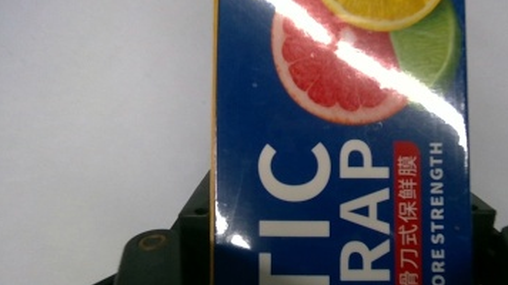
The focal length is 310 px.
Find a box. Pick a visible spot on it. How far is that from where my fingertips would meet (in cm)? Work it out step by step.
Where the fingertips would meet: at (317, 183), depth ≈ 11.2 cm
Box: at (341, 131), depth ≈ 5.7 cm
Forward = object depth − fingertip depth = 5.7 − 11.2 = -5.5 cm
Right of the fingertips ≈ 0.0 cm
Down from the fingertips ≈ -1.3 cm
Straight-line distance = √(forward² + right² + down²) = √((-5.5)² + 0.0² + (-1.3)²) = 5.7 cm
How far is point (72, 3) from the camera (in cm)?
13.8
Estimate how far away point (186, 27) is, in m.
0.136
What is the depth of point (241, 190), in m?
0.057
